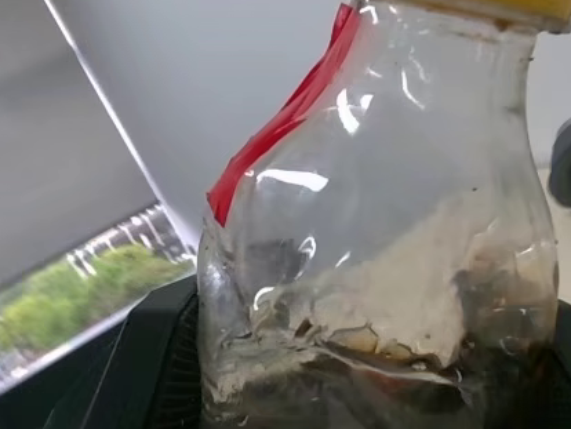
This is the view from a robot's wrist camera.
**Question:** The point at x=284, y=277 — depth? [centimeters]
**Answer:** 7.0 centimeters.

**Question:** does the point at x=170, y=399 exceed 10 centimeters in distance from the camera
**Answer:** No.

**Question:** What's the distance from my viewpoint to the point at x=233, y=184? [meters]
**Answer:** 0.074 meters.

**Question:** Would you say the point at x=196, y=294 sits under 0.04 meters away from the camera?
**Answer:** No.

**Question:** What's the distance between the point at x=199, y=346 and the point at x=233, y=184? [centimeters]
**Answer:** 2.3 centimeters.

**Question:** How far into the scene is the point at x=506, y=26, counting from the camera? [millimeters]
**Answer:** 64 millimeters.

